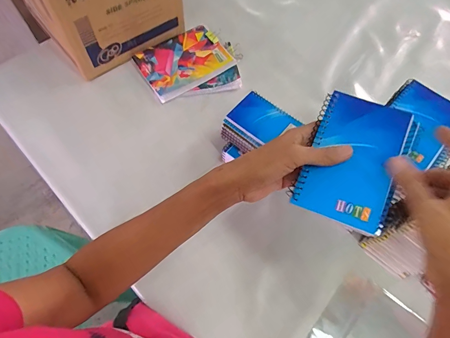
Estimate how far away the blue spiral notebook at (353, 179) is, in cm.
30.6
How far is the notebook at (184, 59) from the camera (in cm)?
71.2
